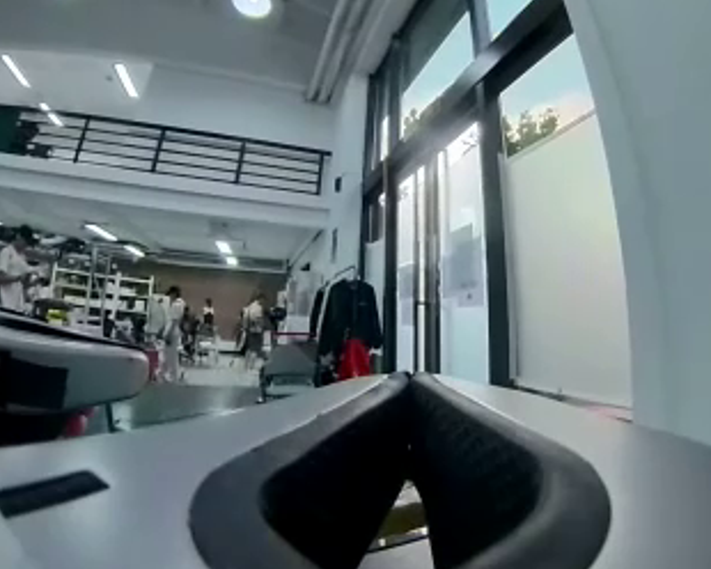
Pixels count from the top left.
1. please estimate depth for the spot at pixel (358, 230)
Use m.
Estimated at 4.49 metres.
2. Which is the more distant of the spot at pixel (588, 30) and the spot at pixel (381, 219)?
The spot at pixel (381, 219) is the more distant one.
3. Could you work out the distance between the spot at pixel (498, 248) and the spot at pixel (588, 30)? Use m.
~1.22 metres
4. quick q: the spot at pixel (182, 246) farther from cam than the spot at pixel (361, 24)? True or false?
True
